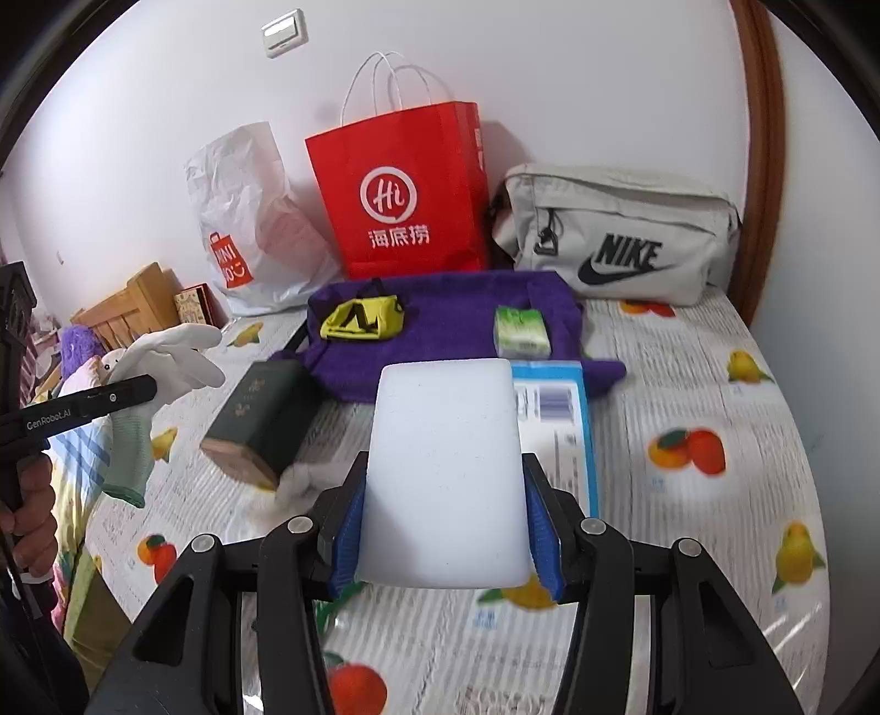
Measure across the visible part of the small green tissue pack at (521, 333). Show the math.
True size ≈ 5.7 cm
Edges: (493, 333), (546, 333)
Size in pixels = 546 - 493 = 53 px
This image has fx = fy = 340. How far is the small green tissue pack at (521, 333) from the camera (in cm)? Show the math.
Depth = focal length * true size / size in pixels = 340 * 5.7 / 53 = 36.6 cm
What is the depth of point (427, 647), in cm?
17.4
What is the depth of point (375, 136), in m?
0.36
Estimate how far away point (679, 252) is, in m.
0.35
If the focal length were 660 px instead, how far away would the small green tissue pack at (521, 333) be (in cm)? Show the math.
Depth = focal length * true size / size in pixels = 660 * 5.7 / 53 = 71.0 cm
